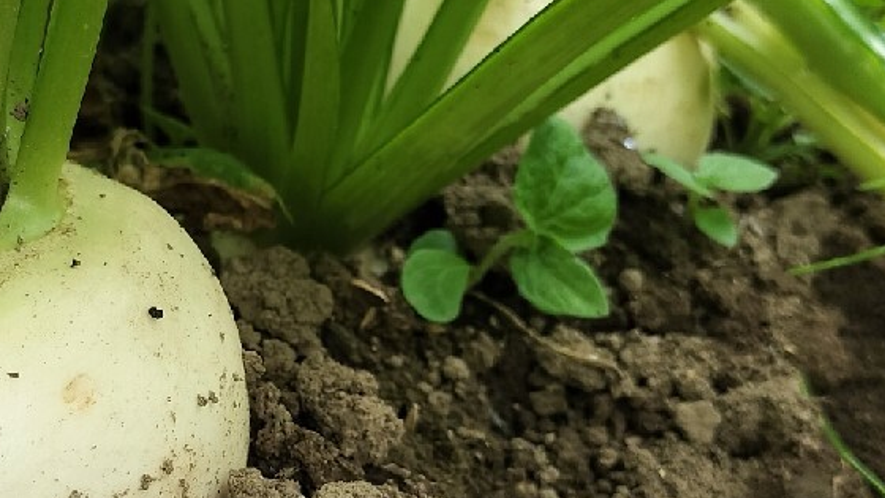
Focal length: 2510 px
Question: Report the point-to-point distance between pixel (476, 225) and the tiny green sprout in soil located at (534, 249).
Answer: about 2.6 cm

Question: What is the direct line distance between pixel (871, 457) and pixel (536, 149)?
Answer: about 9.2 cm

Question: please estimate depth for pixel (476, 225)
Answer: about 50.4 cm

Question: distance camera the tiny green sprout in soil located at (534, 249)
Answer: about 47.9 cm

